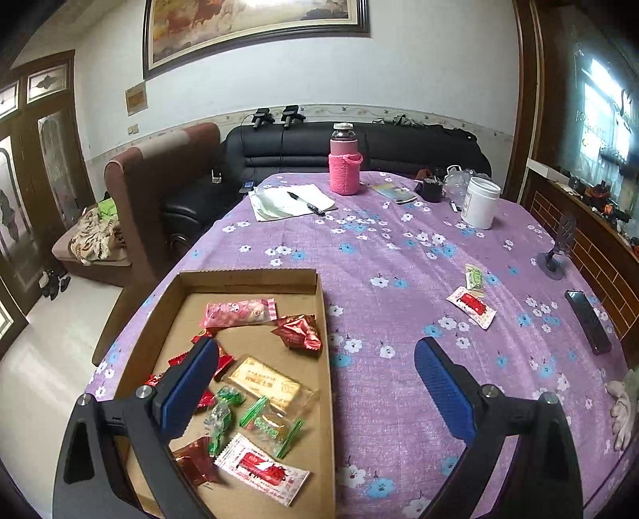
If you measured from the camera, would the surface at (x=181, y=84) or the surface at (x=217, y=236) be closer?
surface at (x=217, y=236)
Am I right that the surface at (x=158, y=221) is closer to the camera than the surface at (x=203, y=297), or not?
No
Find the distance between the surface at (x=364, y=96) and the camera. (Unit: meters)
1.358
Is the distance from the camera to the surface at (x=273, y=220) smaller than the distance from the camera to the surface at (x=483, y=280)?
No
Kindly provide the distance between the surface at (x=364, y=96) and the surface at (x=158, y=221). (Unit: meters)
1.550
